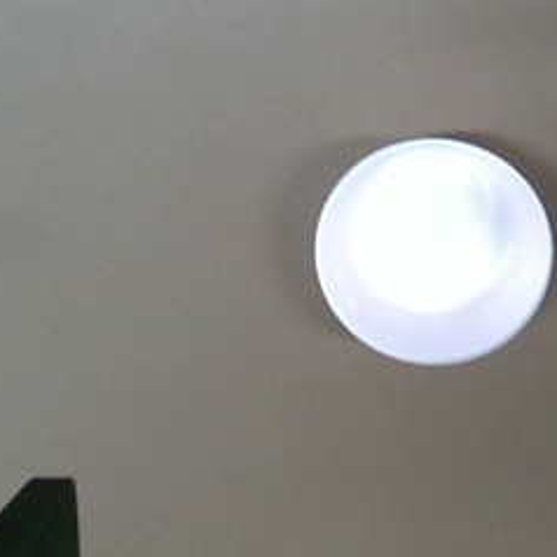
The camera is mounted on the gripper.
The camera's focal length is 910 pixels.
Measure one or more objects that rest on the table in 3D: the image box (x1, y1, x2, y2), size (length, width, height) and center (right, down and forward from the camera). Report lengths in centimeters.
white round bowl: [316, 138, 552, 365], [11.9, 11.6, 2.8], [8.2, -1.5, 47.9] cm

